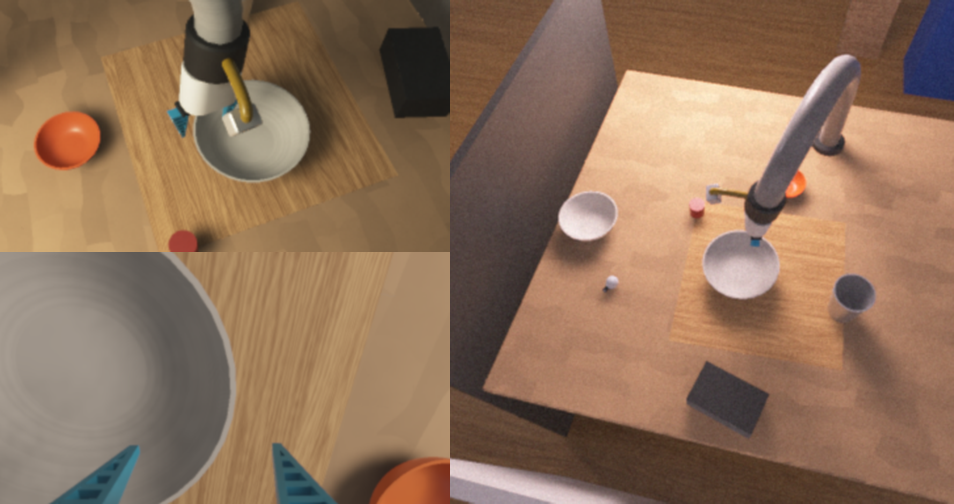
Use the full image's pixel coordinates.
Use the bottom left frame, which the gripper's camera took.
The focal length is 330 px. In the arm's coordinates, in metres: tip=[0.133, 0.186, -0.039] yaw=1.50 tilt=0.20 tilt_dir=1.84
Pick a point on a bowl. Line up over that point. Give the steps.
Bowl: at (78, 356)
Where the gripper would land: (200, 406)
Offset right in the image ≈ -0.068 m
Offset up in the image ≈ 0.030 m
Image right, in the arm's axes = (cos(yaw), sin(yaw)) = (cos(1.50), sin(1.50)) = (0.071, 0.997)
Image up, in the arm's axes = (-sin(yaw), cos(yaw)) = (-0.997, 0.071)
Move = offset right · image right + offset up · image up = -0.068 · (0.071, 0.997) + 0.030 · (-0.997, 0.071) = (-0.035, -0.066) m
New position = tip + move = (0.133, 0.186) + (-0.035, -0.066) = (0.098, 0.120) m
Distance to move = √((-0.035)² + (-0.066)²) = 0.075 m
Lined up before moving (within 0.02 m)? 0.075 ≥ 0.02, so no
